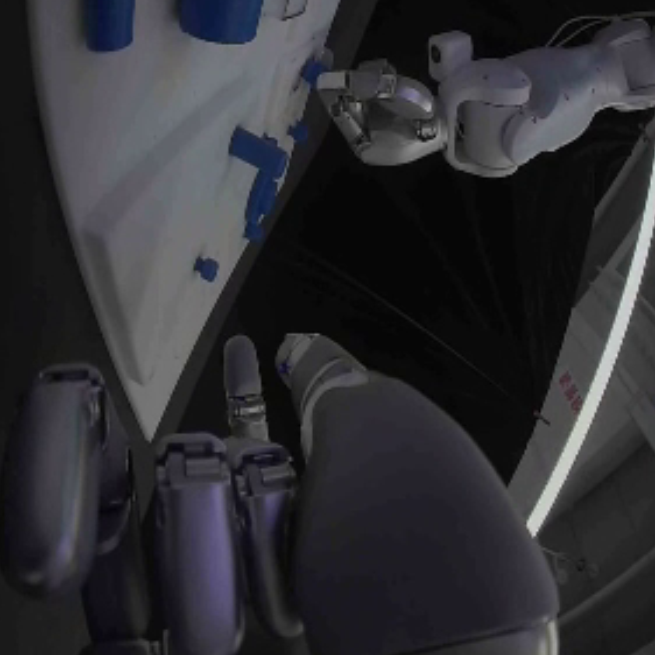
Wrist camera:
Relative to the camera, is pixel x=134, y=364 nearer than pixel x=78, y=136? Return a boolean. False
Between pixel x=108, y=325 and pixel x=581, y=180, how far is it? Approximately 150 cm.
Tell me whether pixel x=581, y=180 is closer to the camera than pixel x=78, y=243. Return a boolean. False
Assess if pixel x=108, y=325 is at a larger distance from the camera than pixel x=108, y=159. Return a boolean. True
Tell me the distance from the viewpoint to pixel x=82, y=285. Approximately 12 cm.
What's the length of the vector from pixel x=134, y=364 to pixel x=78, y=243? roughly 7 cm
